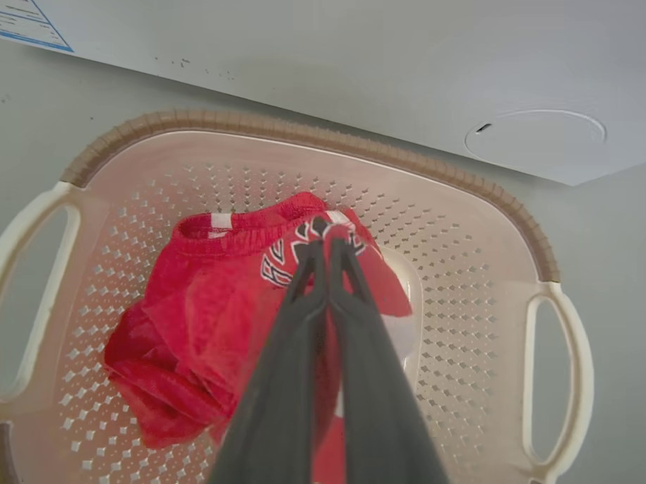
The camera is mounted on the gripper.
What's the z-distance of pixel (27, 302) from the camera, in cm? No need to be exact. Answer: 31 cm from the camera.
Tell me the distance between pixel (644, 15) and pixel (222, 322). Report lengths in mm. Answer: My estimate is 302 mm.
